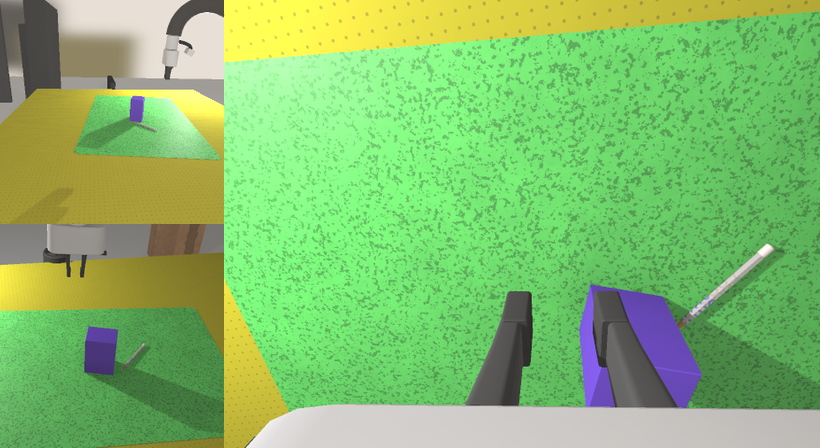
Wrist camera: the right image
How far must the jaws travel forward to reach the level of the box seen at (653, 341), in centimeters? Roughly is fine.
10
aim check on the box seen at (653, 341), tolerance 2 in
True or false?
False
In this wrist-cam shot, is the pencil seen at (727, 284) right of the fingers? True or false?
True
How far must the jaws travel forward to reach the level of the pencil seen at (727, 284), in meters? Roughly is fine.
0.16
